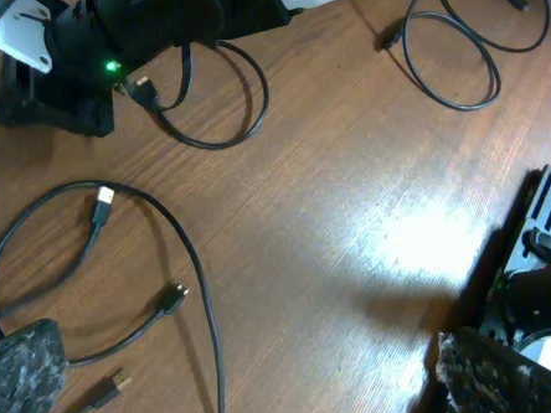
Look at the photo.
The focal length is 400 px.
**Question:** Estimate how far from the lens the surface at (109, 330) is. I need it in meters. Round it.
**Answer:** 0.31 m

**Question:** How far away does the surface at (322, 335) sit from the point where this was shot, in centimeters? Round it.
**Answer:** 37 cm

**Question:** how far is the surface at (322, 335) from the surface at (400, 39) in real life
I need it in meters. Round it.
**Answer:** 0.40 m

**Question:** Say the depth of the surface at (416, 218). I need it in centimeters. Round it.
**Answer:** 45 cm

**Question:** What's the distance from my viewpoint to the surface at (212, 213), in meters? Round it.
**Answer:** 0.37 m

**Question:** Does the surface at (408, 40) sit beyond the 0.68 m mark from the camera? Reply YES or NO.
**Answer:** NO

